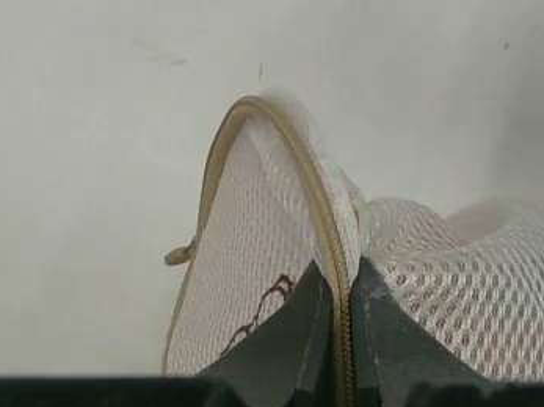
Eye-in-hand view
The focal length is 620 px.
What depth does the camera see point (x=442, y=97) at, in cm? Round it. 40
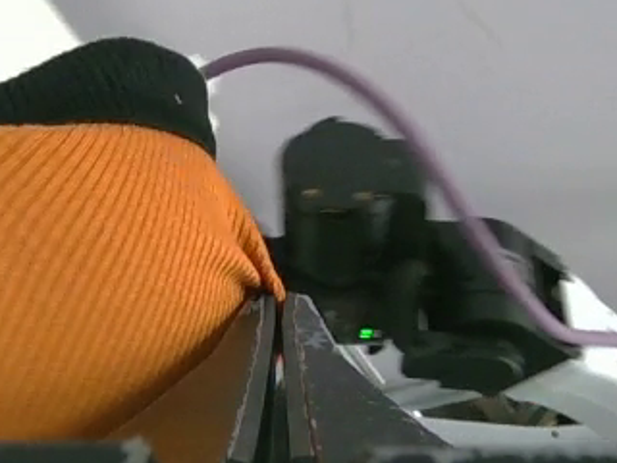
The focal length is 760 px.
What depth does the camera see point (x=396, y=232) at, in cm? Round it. 34
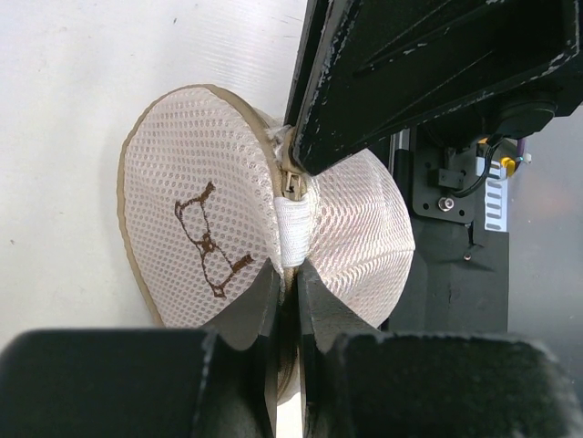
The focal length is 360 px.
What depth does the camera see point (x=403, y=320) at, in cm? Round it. 32
